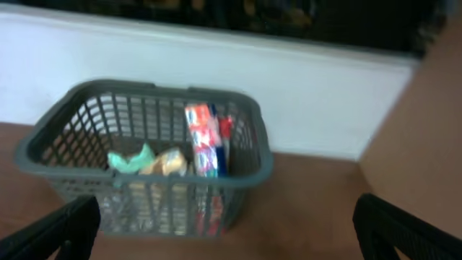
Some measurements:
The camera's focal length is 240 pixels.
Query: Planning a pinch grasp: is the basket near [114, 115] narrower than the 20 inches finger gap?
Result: Yep
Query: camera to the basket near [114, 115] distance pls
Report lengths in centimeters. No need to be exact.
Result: 62 centimeters
